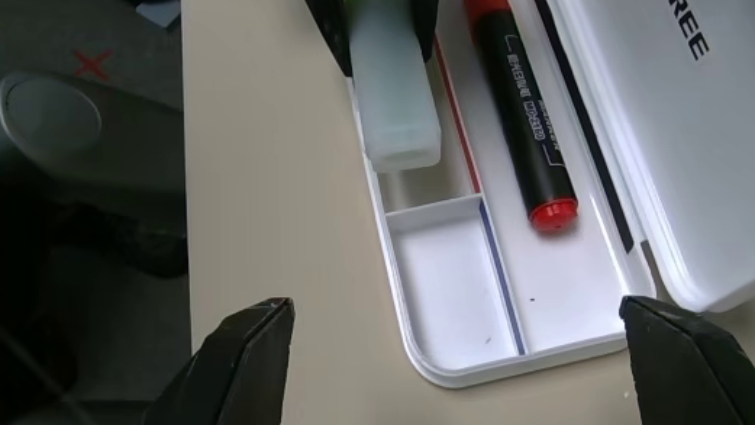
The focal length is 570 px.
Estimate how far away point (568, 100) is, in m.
0.227
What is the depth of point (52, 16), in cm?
119.2
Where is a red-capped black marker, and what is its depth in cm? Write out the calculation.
Location: (548, 195)
Endpoints: (496, 102), (538, 89)
Apparent size = √((538 - 496)² + (102 - 89)²) = 44 px
Real size ≈ 1.6 cm
Distance = focal length × real size / apparent size = 570 × 1.6 / 44 = 20.7 cm
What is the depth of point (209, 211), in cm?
22.3
